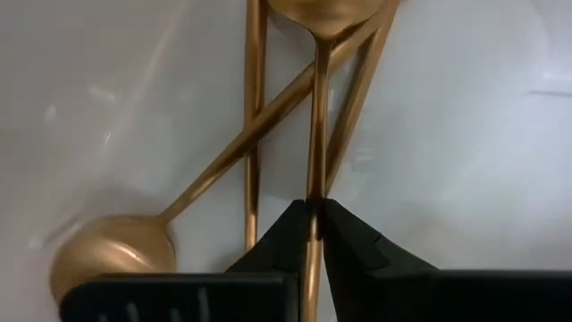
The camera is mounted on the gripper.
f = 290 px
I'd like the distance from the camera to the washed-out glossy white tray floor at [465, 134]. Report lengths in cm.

11.9

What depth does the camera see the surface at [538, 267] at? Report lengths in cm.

14.2

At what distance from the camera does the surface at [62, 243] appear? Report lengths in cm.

12.6

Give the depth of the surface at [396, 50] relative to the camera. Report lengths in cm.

10.7

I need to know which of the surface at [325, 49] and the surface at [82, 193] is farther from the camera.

surface at [82, 193]

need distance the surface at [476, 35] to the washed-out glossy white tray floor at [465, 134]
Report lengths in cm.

3.8

